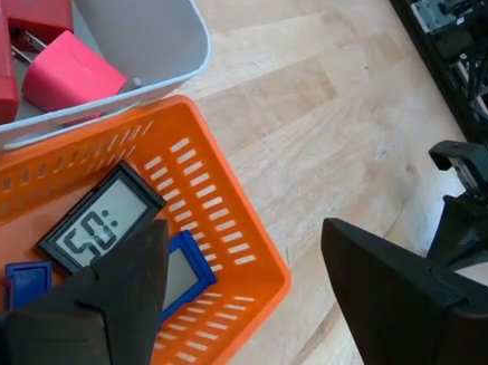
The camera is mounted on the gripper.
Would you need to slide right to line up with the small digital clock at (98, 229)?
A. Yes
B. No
B
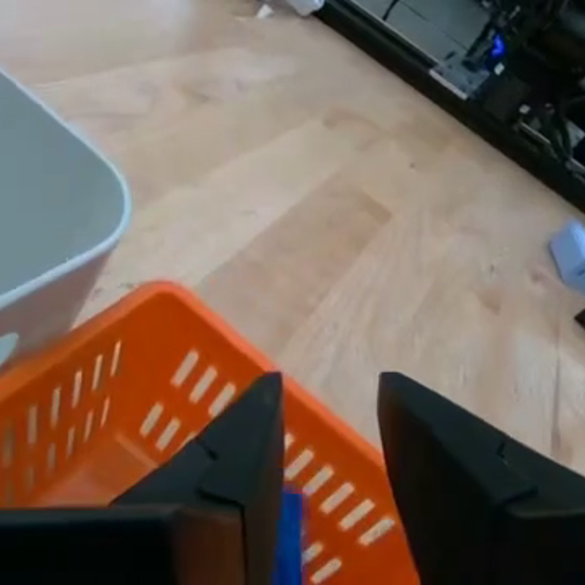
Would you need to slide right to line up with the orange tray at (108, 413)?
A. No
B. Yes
A
